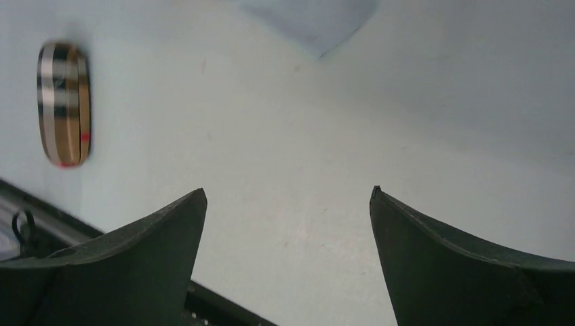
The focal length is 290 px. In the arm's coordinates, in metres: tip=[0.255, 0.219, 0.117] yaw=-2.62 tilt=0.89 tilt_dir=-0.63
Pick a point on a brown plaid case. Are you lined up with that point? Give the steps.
Brown plaid case: at (62, 66)
Going straight down, the gripper lands at: (345, 171)
Error right in the picture: about -0.337 m
Error up in the picture: about 0.113 m
Picture right, in the arm's axes = (cos(yaw), sin(yaw)) = (cos(-2.62), sin(-2.62)) = (-0.867, -0.498)
Picture up, in the arm's axes = (-sin(yaw), cos(yaw)) = (0.498, -0.867)
Move = error right * picture right + error up * picture up = -0.337 * (-0.867, -0.498) + 0.113 * (0.498, -0.867) = (0.348, 0.070) m
Goal = tip + move = (0.255, 0.219) + (0.348, 0.070) = (0.603, 0.289) m
Distance to move = sqrt(0.348^2 + 0.070^2) = 0.355 m
Lined up (within 0.02 m)? 0.355 >= 0.02, so no
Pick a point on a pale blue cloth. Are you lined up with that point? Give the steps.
Pale blue cloth: at (318, 23)
Going straight down, the gripper lands at: (345, 171)
Error right in the picture: about -0.025 m
Error up in the picture: about 0.124 m
Picture right, in the arm's axes = (cos(yaw), sin(yaw)) = (cos(-2.62), sin(-2.62)) = (-0.867, -0.498)
Picture up, in the arm's axes = (-sin(yaw), cos(yaw)) = (0.498, -0.867)
Move = error right * picture right + error up * picture up = -0.025 * (-0.867, -0.498) + 0.124 * (0.498, -0.867) = (0.083, -0.095) m
Goal = tip + move = (0.255, 0.219) + (0.083, -0.095) = (0.338, 0.124) m
Distance to move = sqrt(0.083^2 + (-0.095)^2) = 0.126 m
Lined up (within 0.02 m)? 0.126 >= 0.02, so no
